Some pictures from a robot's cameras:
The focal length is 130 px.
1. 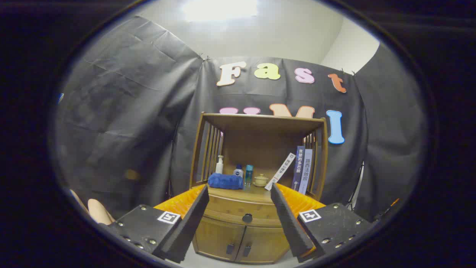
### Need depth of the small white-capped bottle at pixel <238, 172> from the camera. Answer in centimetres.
71.1 centimetres

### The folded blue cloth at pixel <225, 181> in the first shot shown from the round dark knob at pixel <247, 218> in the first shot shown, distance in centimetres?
23.4 centimetres

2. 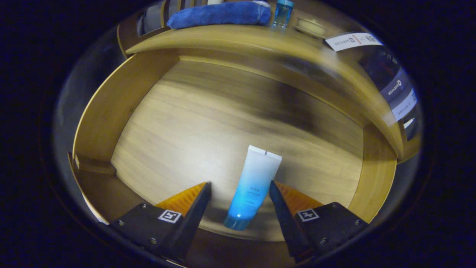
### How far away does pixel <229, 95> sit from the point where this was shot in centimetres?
19.6 centimetres

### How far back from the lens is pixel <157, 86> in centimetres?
20.3 centimetres

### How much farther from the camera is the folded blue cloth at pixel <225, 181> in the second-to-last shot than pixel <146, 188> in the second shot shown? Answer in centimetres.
38.8 centimetres

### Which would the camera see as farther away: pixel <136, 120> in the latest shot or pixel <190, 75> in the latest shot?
Pixel <190, 75> in the latest shot

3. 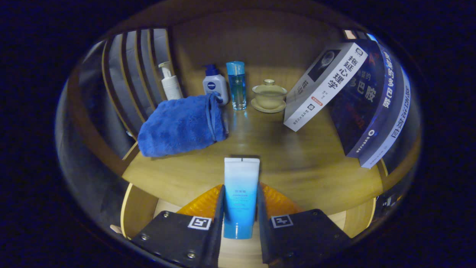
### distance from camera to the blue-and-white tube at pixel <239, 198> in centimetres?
11.7 centimetres

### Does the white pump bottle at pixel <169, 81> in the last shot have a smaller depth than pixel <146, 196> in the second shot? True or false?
False

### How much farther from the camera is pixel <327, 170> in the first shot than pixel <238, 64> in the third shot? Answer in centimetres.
45.6 centimetres

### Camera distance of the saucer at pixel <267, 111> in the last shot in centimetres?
26.8 centimetres

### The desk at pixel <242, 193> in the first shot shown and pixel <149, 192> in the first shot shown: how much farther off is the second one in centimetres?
9.6 centimetres

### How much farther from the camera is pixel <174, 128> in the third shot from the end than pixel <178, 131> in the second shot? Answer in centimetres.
68.9 centimetres

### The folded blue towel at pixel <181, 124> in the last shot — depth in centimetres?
18.2 centimetres

